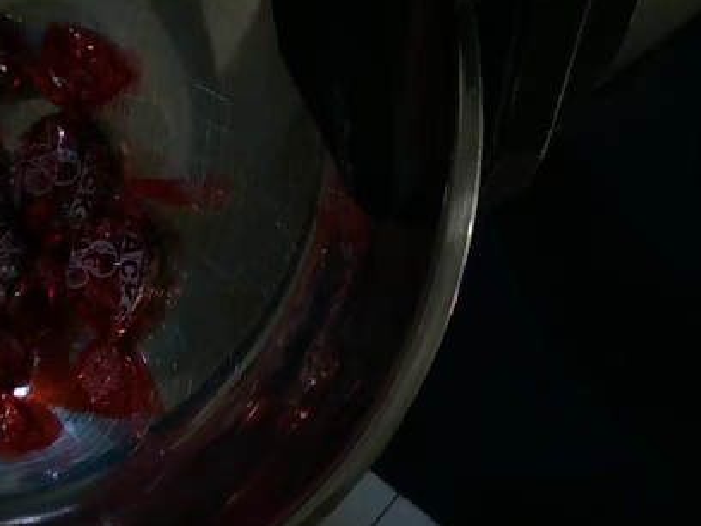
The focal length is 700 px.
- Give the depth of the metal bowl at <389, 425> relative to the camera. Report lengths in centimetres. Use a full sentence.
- Along the camera's viewing axis, the metal bowl at <389, 425> is 8.7 cm out.
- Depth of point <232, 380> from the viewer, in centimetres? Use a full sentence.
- Relative to the camera, point <232, 380> sits at a depth of 13.1 cm.
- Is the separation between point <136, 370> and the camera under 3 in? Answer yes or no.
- No.
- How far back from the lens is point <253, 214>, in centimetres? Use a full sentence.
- The camera is separated from point <253, 214> by 13.2 cm.
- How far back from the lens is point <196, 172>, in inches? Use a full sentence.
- Point <196, 172> appears at a camera distance of 5.3 in.
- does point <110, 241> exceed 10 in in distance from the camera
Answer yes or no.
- No.
